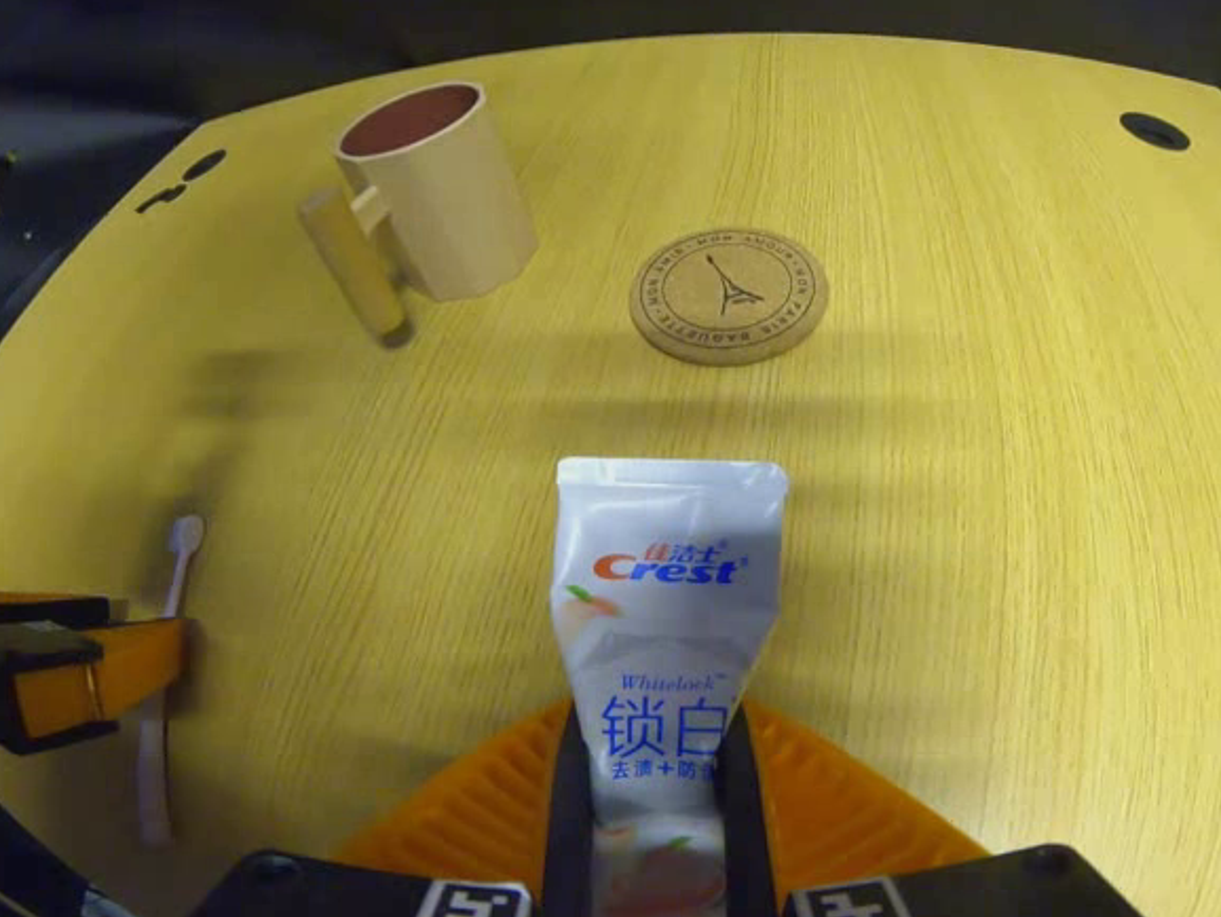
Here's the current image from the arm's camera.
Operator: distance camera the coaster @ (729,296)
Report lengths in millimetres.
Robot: The depth is 310 millimetres.
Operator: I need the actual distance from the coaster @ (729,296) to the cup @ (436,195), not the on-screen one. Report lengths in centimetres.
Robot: My estimate is 14.6 centimetres.
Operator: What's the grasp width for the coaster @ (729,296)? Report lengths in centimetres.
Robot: Probably around 9.0 centimetres.
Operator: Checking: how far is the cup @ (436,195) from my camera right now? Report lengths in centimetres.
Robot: Maybe 28.5 centimetres.
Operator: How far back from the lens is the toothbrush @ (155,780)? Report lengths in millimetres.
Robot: It's about 207 millimetres away.
